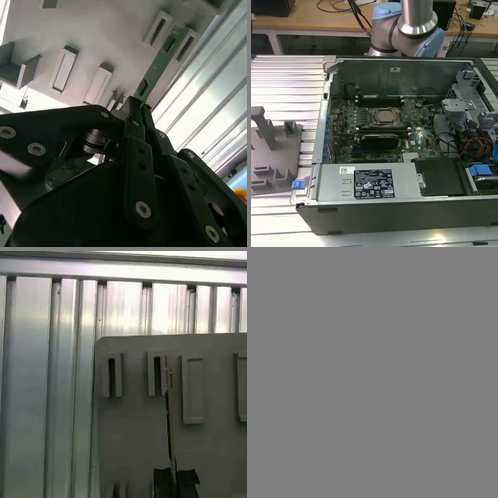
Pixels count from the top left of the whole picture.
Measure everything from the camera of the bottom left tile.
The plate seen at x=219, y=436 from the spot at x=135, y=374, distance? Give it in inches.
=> 3.6
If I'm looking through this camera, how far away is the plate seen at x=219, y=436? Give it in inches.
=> 10.5
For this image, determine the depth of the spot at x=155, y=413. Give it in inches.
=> 10.7
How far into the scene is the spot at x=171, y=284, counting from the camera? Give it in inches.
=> 10.8
